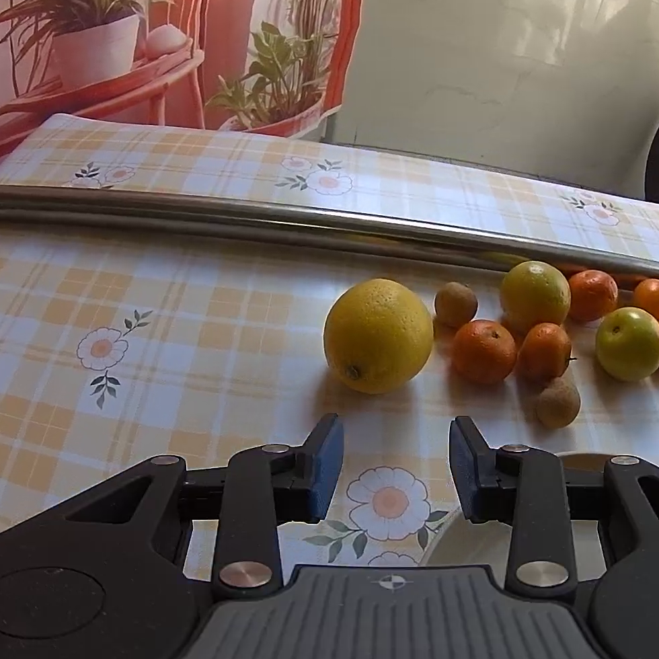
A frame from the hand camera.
Query: If this shot were displayed mirrored, like a selfie preview, is the apple on the right or left of the small brown fruit @ (456, 303)?
Result: left
Query: Sliding the camera sideways to get the apple out of the shot quickest, which way should it move, right or left?
Result: left
